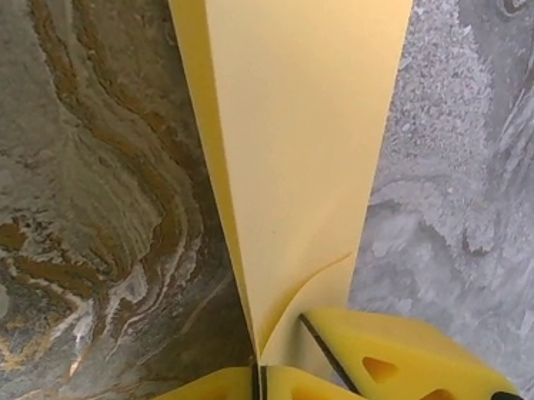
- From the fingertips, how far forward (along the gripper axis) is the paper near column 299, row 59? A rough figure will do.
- 40 mm
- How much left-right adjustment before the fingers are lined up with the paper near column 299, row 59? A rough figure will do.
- Right: 8 mm
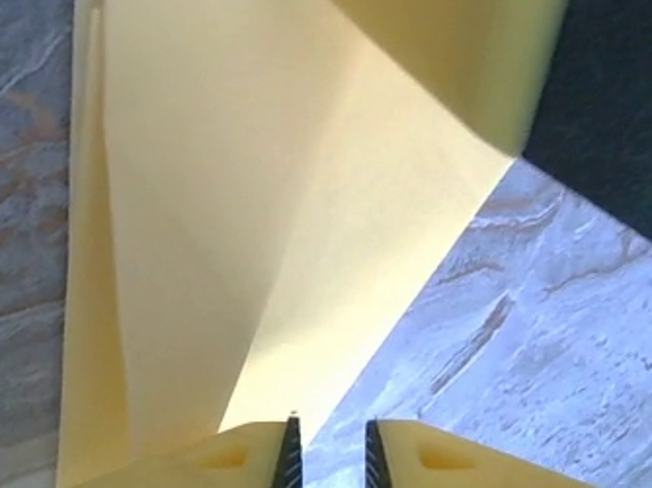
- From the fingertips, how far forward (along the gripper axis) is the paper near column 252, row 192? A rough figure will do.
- 18 mm
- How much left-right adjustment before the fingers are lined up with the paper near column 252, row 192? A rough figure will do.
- Left: 10 mm
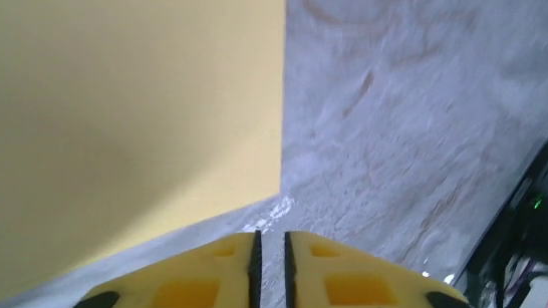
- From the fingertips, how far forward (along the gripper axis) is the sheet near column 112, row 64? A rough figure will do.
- 16 mm
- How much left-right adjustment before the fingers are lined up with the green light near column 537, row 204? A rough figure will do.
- Right: 242 mm
